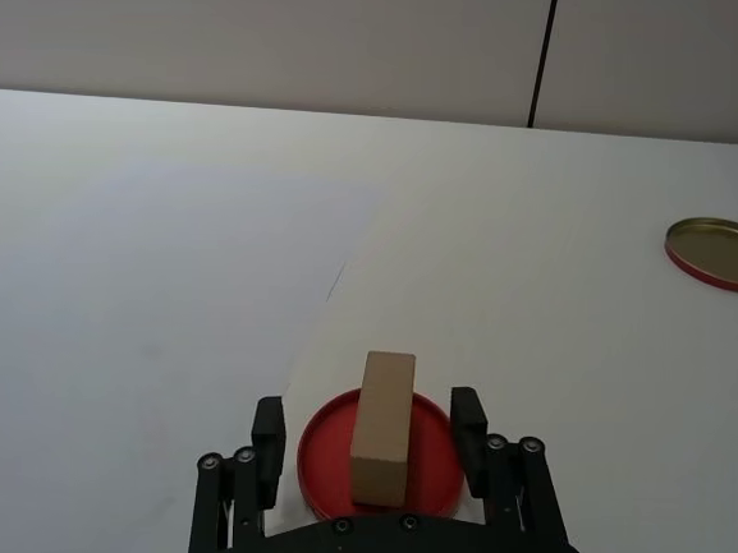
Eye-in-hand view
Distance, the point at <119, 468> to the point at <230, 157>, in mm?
265 millimeters
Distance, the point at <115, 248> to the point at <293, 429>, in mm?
184 millimeters
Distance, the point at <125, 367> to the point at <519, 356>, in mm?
198 millimeters
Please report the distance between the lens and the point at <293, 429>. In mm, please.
223 millimeters
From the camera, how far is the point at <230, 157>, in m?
0.403 meters
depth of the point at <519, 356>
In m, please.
0.254 meters
